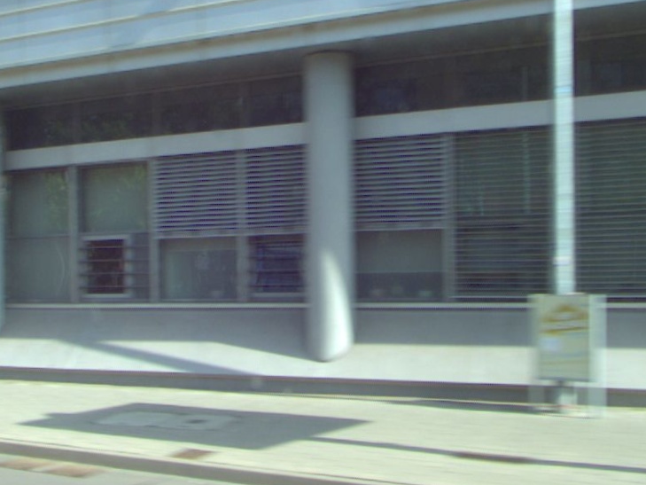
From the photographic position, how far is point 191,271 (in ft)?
43.2

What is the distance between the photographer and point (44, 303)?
547 inches

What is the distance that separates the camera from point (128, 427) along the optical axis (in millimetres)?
9124

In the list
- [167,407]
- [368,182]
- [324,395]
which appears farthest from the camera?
[368,182]

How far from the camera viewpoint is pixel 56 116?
1408cm

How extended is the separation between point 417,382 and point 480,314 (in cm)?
125

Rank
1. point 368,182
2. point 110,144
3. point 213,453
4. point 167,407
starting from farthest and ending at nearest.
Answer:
point 110,144, point 368,182, point 167,407, point 213,453

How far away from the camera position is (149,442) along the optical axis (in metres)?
8.34

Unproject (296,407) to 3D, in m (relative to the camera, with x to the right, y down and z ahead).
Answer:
(-0.33, 1.88, 10.26)

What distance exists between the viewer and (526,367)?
35.1ft

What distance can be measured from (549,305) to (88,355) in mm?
6773

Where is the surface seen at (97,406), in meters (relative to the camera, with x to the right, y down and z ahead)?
(-2.79, 1.95, 10.48)

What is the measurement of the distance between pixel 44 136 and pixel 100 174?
1.17 metres

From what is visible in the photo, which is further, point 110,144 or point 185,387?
point 110,144

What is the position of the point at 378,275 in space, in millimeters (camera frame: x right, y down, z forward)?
(748, 445, 12170)

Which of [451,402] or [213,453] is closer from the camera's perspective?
[213,453]

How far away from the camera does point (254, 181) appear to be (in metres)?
12.6

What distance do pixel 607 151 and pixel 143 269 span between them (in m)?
6.83

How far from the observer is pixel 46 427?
9133 millimetres

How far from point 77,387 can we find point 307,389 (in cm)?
345

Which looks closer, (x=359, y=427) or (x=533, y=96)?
(x=359, y=427)

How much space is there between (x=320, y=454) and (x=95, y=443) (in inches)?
89.9

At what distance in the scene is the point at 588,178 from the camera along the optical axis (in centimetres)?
1137
